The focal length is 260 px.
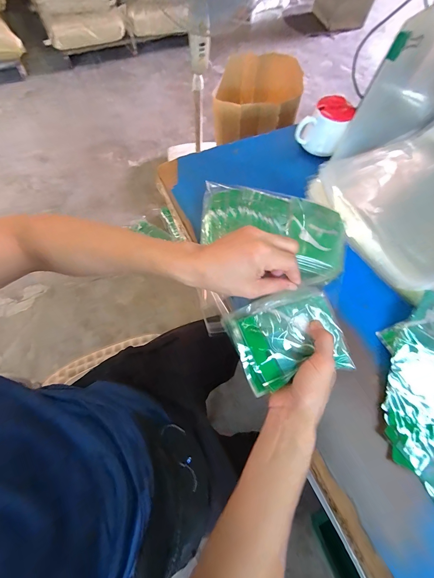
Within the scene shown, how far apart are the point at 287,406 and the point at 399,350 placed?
24.5 centimetres

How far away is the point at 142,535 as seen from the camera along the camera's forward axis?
1.114 ft

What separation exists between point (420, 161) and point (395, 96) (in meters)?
0.216

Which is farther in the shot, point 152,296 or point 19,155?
point 19,155

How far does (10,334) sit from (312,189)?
4.405ft

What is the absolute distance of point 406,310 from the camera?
1.479 feet

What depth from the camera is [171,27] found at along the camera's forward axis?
1.856m

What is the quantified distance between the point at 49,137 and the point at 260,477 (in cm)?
202.8

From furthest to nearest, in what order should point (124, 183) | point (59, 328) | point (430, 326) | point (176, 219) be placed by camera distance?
point (124, 183) → point (59, 328) → point (176, 219) → point (430, 326)

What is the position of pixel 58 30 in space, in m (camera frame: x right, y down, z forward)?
(-1.061, -1.730, 1.704)

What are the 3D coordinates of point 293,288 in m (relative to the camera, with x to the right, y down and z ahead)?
(0.098, -0.001, 0.328)

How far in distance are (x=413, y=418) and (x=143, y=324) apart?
3.423ft

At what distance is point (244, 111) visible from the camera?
0.793 m

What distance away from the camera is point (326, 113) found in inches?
21.40

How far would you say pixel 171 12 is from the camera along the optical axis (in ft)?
5.841

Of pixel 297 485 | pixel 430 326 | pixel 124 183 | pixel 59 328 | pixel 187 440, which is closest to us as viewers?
pixel 297 485

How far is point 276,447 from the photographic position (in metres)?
0.285

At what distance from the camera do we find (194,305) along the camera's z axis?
1.213 meters

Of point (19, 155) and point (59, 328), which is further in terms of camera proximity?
point (19, 155)

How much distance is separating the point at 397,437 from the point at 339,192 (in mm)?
460

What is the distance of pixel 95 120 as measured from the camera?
5.541ft

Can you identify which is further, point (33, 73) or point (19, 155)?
point (33, 73)

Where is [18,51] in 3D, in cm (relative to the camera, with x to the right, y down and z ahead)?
(-136.3, -163.5, 175.3)
